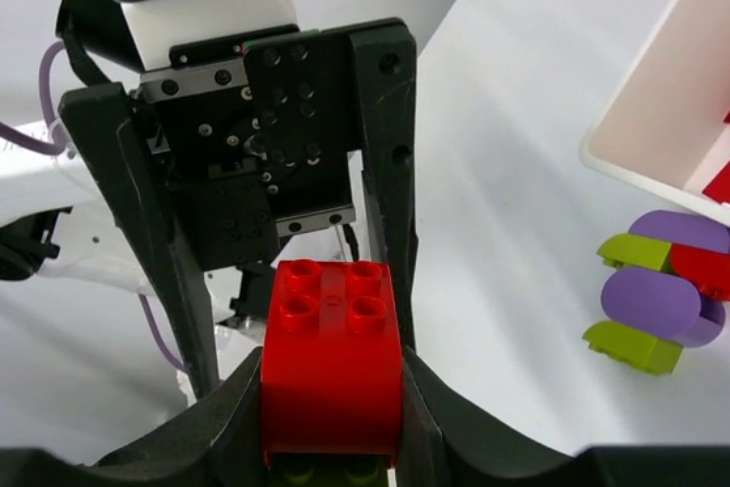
Give me the range from the camera to the purple lego @ 660,304.
31.2 cm
From the green lego @ 644,352, how far is the purple lego @ 660,304?
3.1 cm
open gripper how much for the green lego @ 644,352?
2.2 cm
how wide the purple lego @ 660,304 is?
3.7 cm
what depth is the green lego @ 644,352 at
31.3 cm
